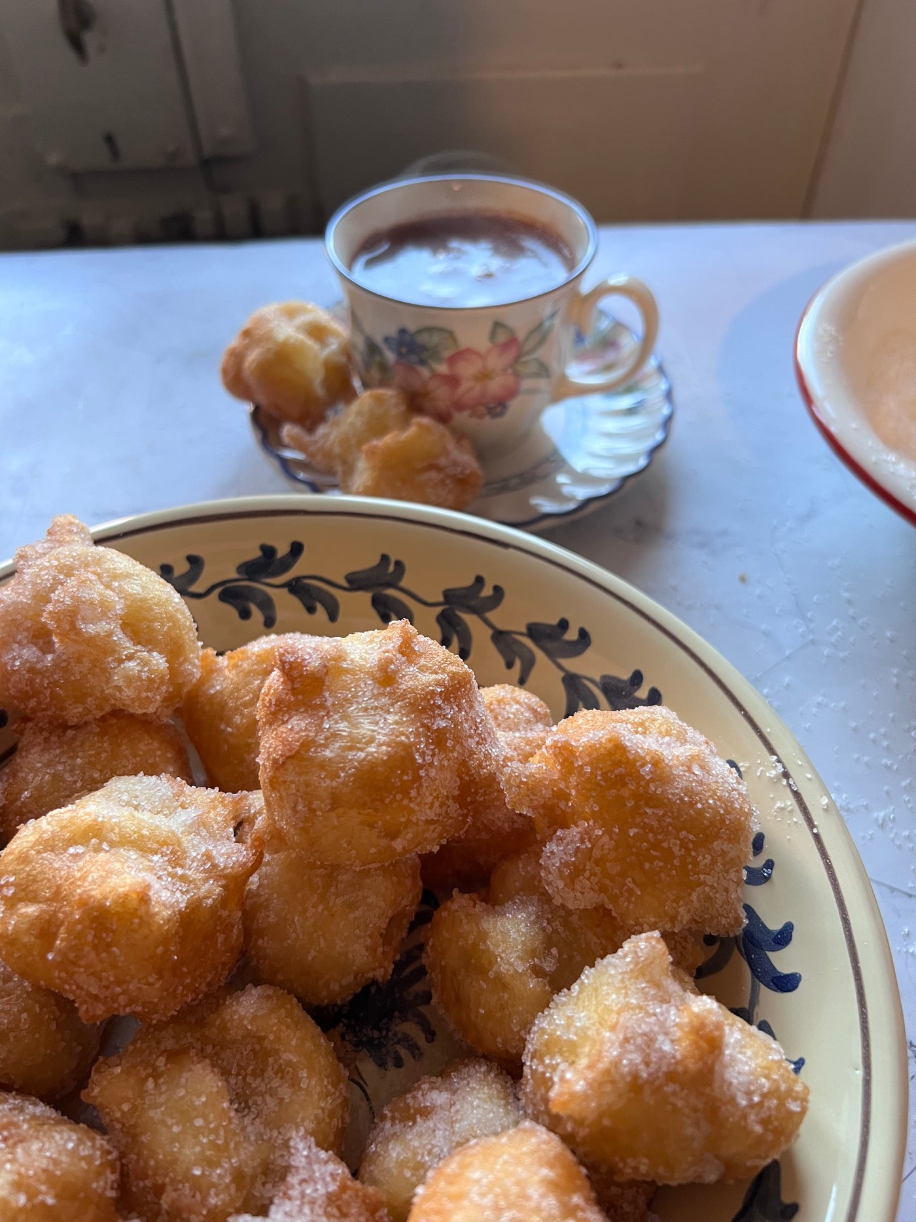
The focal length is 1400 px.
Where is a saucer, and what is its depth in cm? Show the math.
Location: (551, 448)
Endpoints: (287, 477), (669, 418)
Size in the image = √((669 − 287)² + (477 − 418)²) = 387 px
Physical size ≈ 12.7 cm
Depth = focal length × physical size / size in the image = 1400 × 12.7 / 387 = 45.9 cm
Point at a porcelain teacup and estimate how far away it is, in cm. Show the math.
Location: (481, 340)
Endpoints: (325, 235), (625, 384)
Size in the image = √((625 − 325)² + (384 − 235)²) = 335 px
Physical size ≈ 10.7 cm
Depth = focal length × physical size / size in the image = 1400 × 10.7 / 335 = 44.7 cm
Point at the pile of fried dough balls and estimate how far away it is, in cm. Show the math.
Location: (341, 419)
Endpoints: (241, 331), (466, 505)
Size in the image = √((466 − 241)² + (505 − 331)²) = 284 px
Physical size ≈ 9.1 cm
Depth = focal length × physical size / size in the image = 1400 × 9.1 / 284 = 44.9 cm
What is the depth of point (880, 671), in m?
0.409
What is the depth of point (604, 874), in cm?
31.3
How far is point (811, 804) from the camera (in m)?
0.327
